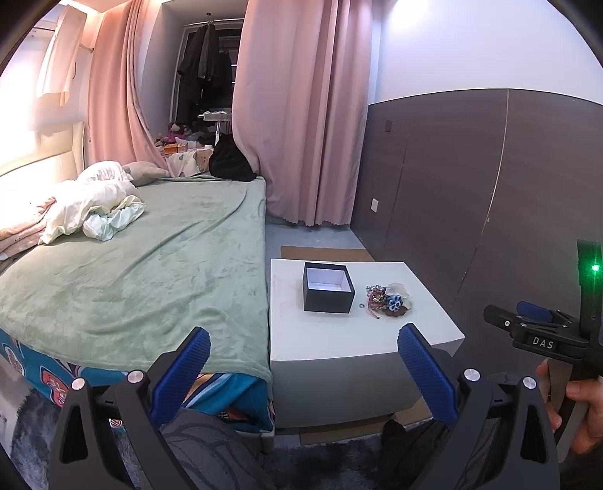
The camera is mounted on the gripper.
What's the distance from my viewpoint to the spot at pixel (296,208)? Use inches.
80.5 inches
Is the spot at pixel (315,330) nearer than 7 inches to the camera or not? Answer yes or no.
no
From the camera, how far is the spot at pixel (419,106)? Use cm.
109.7 centimeters
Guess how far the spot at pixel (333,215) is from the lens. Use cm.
210.7 centimeters
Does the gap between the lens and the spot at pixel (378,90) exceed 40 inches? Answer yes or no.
yes
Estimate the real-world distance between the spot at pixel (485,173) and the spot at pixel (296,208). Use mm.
1549 millimeters
